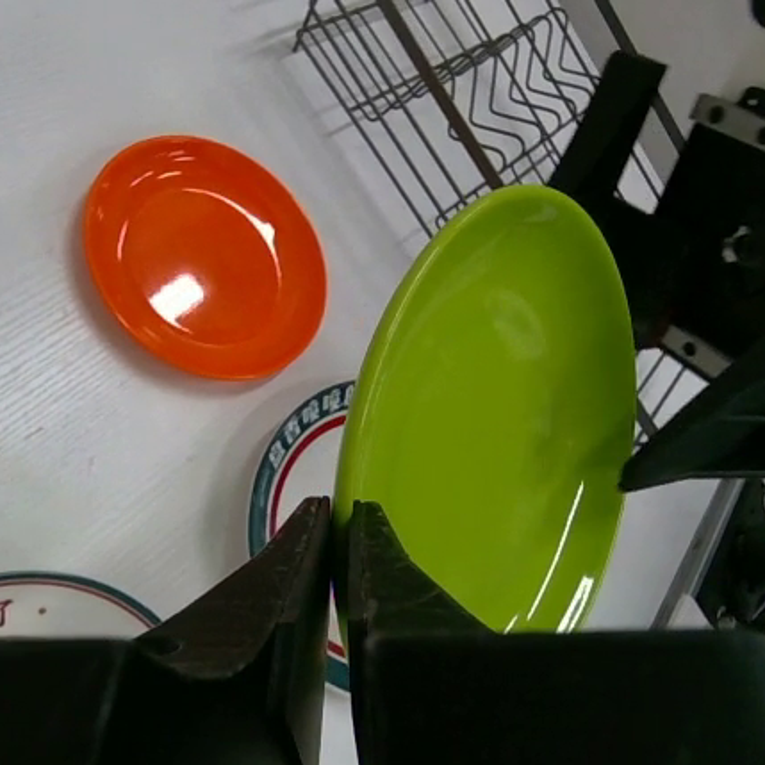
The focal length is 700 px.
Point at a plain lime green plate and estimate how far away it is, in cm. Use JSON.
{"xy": [489, 432], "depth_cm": 20.1}
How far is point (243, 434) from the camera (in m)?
0.41
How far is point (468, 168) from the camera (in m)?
0.58
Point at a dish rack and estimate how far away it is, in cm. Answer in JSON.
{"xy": [444, 98], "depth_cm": 42.3}
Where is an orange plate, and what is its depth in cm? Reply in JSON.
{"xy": [204, 250], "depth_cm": 41.8}
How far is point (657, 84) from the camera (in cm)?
24.1
